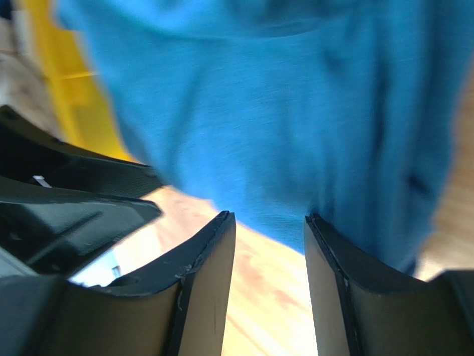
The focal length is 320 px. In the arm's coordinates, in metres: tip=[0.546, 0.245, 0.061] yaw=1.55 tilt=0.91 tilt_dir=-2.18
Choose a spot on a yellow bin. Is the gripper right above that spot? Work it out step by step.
Yellow bin: pixel (82, 106)
Where the gripper would land: (275, 213)
Offset right in the image ~ -0.279 m
Offset up in the image ~ 0.012 m
Image right, in the arm's axes = (cos(yaw), sin(yaw)) = (cos(1.55), sin(1.55)) = (0.021, 1.000)
Image up, in the arm's axes = (-sin(yaw), cos(yaw)) = (-1.000, 0.021)
Move = offset right * image right + offset up * image up = -0.279 * (0.021, 1.000) + 0.012 * (-1.000, 0.021) = (-0.018, -0.279) m
New position = tip + move = (0.546, 0.245) + (-0.018, -0.279) = (0.528, -0.034) m
Distance to move = sqrt((-0.018)**2 + (-0.279)**2) = 0.280 m
Lined up (within 0.02 m)? 0.280 >= 0.02, so no
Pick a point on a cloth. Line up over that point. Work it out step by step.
Cloth: pixel (284, 98)
Where the gripper would land: (275, 213)
Offset right in the image ~ 0.001 m
Offset up in the image ~ 0.053 m
Image right, in the arm's axes = (cos(yaw), sin(yaw)) = (cos(1.55), sin(1.55)) = (0.021, 1.000)
Image up, in the arm's axes = (-sin(yaw), cos(yaw)) = (-1.000, 0.021)
Move = offset right * image right + offset up * image up = 0.001 * (0.021, 1.000) + 0.053 * (-1.000, 0.021) = (-0.053, 0.002) m
New position = tip + move = (0.546, 0.245) + (-0.053, 0.002) = (0.493, 0.247) m
Distance to move = sqrt((-0.053)**2 + 0.002**2) = 0.053 m
Already lined up (within 0.02 m)? 0.053 >= 0.02, so no
